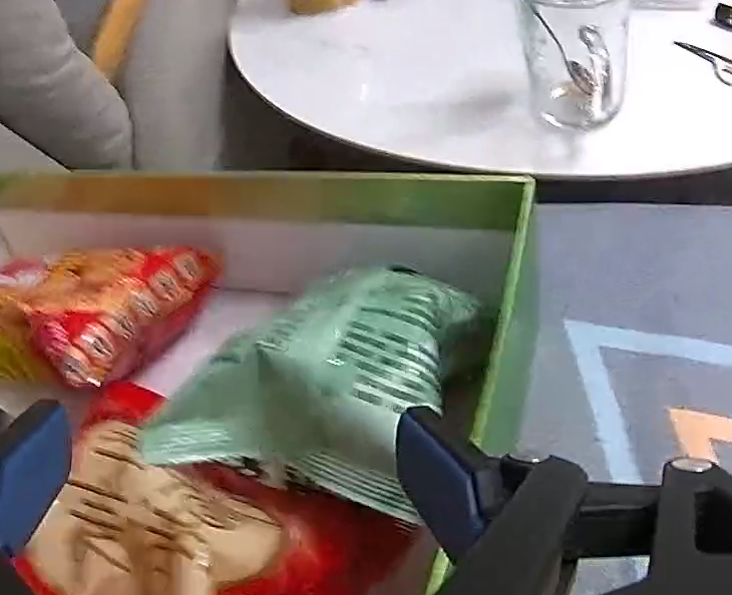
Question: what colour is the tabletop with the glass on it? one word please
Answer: white

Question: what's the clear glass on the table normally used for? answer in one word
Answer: drinking

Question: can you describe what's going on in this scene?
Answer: a gripper with dark blue finger pads is reaching over an open box holding a few shiny snack-style packets, one of them pale green and others mostly red. behind the box there's a round table with a clear glass that has a spoon in it, and part of a grey padded seat is visible at the top left.

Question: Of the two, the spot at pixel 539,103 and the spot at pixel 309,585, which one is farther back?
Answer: spot at pixel 539,103

